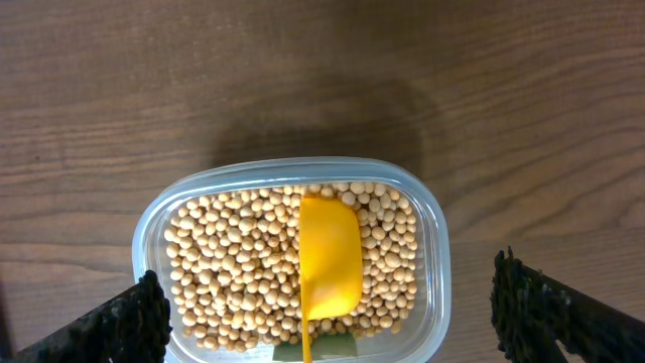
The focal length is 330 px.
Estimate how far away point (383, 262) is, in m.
0.181
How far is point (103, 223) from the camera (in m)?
0.239
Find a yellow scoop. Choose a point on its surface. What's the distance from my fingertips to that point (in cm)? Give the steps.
Where the fingertips would meet: at (318, 299), depth ≈ 9.5 cm
Yellow scoop: at (330, 235), depth ≈ 16.6 cm
Ahead = object depth - fingertip depth = 16.6 - 9.5 = 7.1 cm
Right of the fingertips ≈ 0.6 cm
Down from the fingertips ≈ -0.7 cm
Straight-line distance = √(ahead² + right² + down²) = √(7.1² + 0.6² + (-0.7)²) = 7.2 cm
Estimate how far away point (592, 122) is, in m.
0.223
